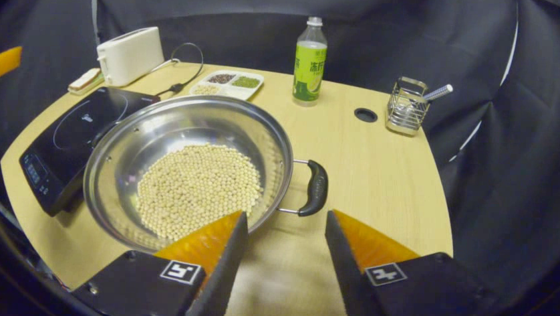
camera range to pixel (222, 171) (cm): 32.3
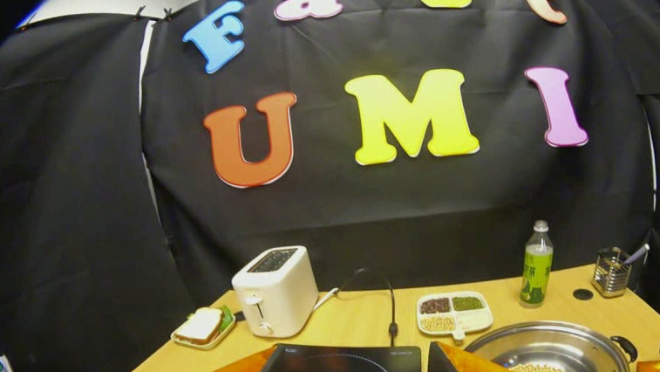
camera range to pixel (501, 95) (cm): 62.3
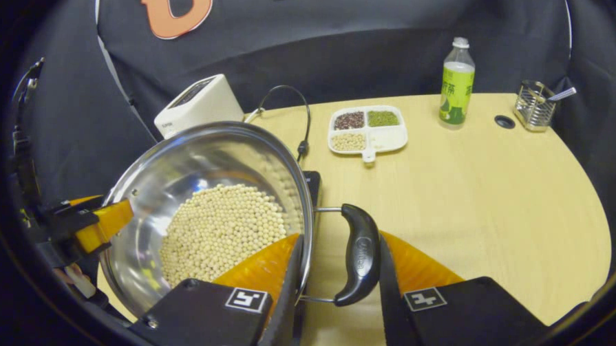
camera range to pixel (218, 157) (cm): 25.3
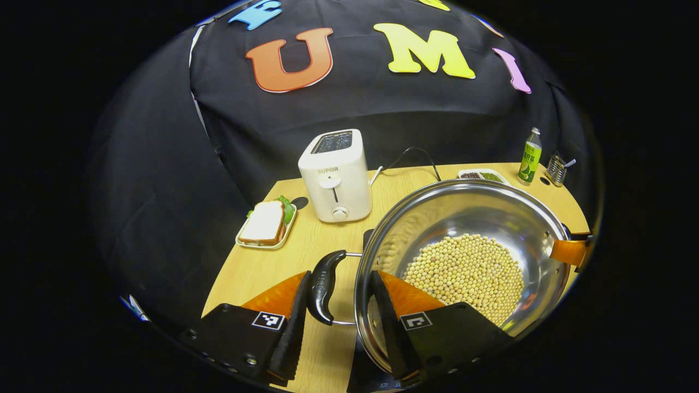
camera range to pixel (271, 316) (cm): 6.4
